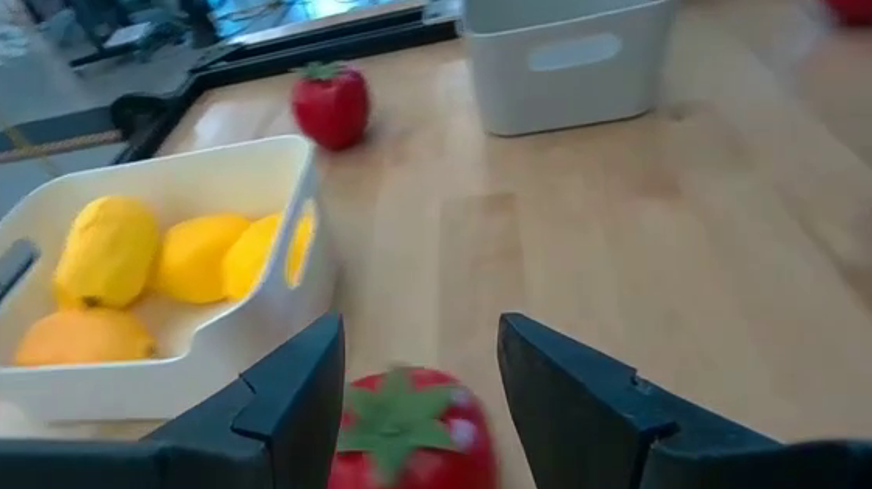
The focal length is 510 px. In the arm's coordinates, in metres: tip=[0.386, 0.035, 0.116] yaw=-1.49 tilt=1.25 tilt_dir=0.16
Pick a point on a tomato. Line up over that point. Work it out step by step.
Tomato: at (406, 449)
Going straight down, the gripper lands at: (465, 484)
Error right in the picture ≈ -0.015 m
Error up in the picture ≈ 0.008 m
Picture right, in the arm's axes = (cos(yaw), sin(yaw)) = (cos(-1.49), sin(-1.49)) = (0.081, -0.997)
Picture up, in the arm's axes = (-sin(yaw), cos(yaw)) = (0.997, 0.081)
Move = error right * picture right + error up * picture up = -0.015 * (0.081, -0.997) + 0.008 * (0.997, 0.081) = (0.007, 0.016) m
Target = tip + move = (0.386, 0.035) + (0.007, 0.016) = (0.393, 0.051) m
Length of the move = sqrt(0.007^2 + 0.016^2) = 0.017 m
Already lined up (within 0.02 m)? 0.017 < 0.02, so yes
